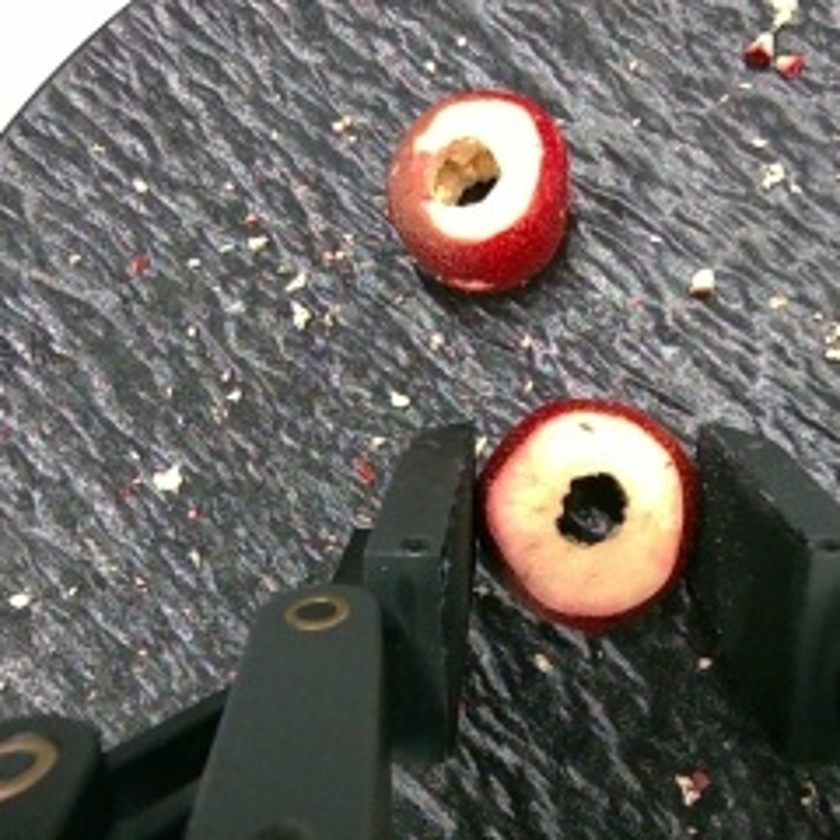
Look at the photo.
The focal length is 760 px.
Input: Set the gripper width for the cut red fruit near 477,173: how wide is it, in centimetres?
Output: Around 2.7 centimetres.
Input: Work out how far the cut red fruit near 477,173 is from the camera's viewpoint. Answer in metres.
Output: Around 0.115 metres.
